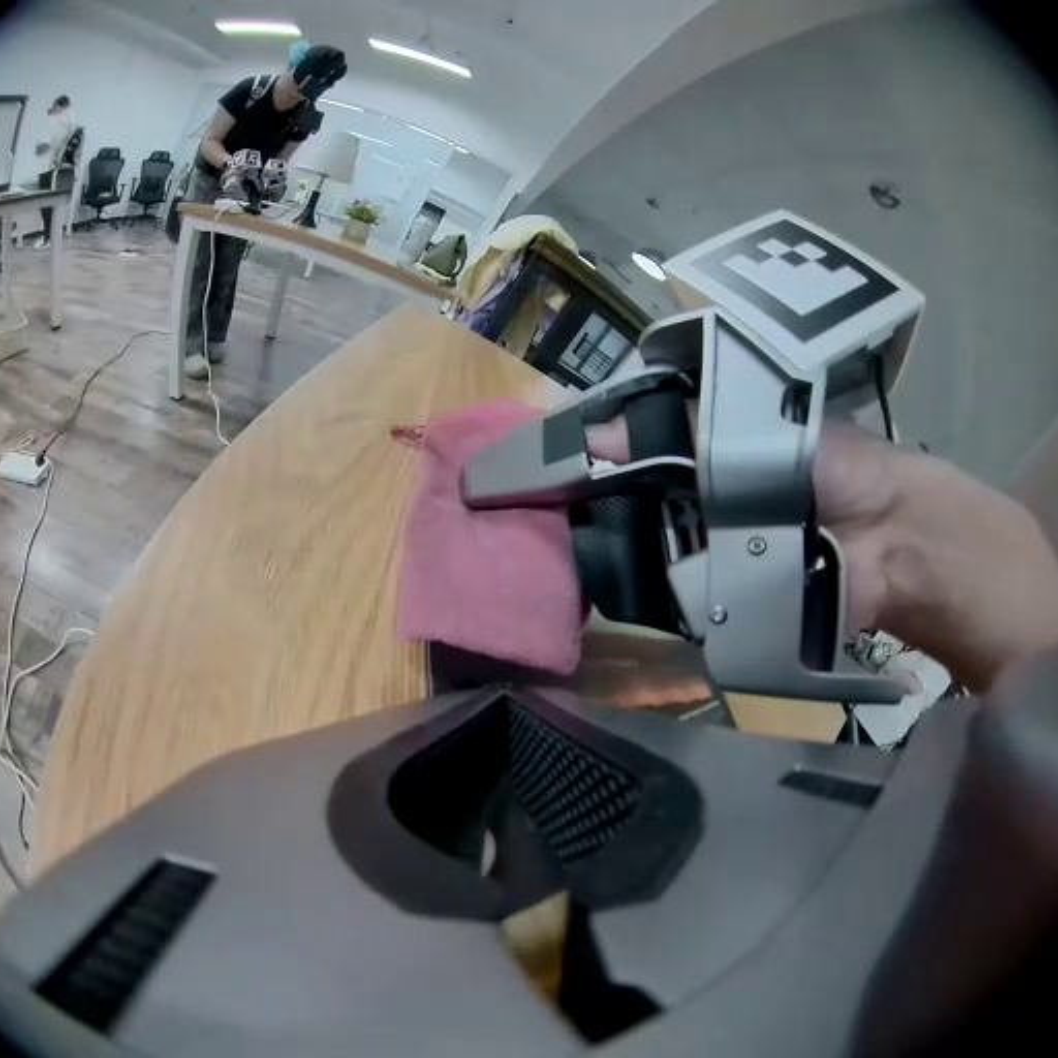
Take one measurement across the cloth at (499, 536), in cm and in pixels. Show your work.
Physical size ≈ 7.4 cm
Edges: (404, 535), (570, 537)
Apparent size = √((570 − 404)² + (537 − 535)²) = 166 px
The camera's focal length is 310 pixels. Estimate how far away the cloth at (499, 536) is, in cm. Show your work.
Depth = focal length × physical size ÷ apparent size = 310 × 7.4 ÷ 166 = 13.8 cm
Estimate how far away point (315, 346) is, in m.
1.728
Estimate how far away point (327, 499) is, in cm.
13.1
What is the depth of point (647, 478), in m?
0.112
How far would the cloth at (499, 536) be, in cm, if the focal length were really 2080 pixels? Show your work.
Depth = focal length × physical size ÷ apparent size = 2080 × 7.4 ÷ 166 = 92.7 cm
